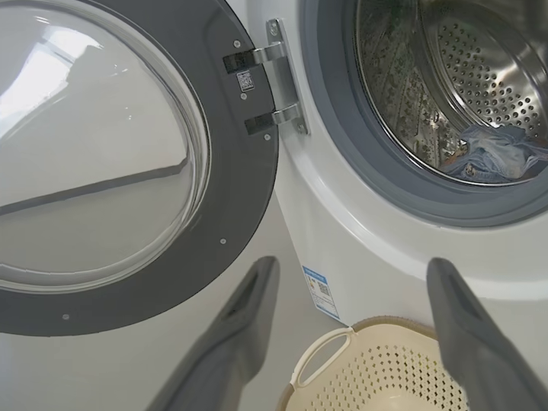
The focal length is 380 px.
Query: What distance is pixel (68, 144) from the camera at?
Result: 0.417 m.
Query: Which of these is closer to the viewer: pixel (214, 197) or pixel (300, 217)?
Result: Pixel (214, 197).
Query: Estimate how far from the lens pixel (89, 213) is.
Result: 0.450 m.
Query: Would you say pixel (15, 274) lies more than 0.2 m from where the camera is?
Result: Yes.
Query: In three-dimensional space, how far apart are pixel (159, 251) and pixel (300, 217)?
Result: 0.223 m.
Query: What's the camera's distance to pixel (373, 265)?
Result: 0.516 m.
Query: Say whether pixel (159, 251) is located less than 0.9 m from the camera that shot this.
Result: Yes.
